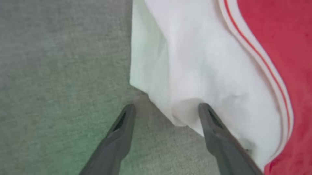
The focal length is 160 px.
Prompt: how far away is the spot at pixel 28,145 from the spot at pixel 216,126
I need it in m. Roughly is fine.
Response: I get 0.11 m.

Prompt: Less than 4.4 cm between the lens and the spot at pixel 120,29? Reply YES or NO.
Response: NO.

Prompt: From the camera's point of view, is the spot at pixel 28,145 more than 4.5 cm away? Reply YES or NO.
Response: YES.

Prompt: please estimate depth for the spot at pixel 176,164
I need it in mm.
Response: About 124 mm from the camera.

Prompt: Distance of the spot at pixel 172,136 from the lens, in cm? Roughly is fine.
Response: It's 12 cm away.

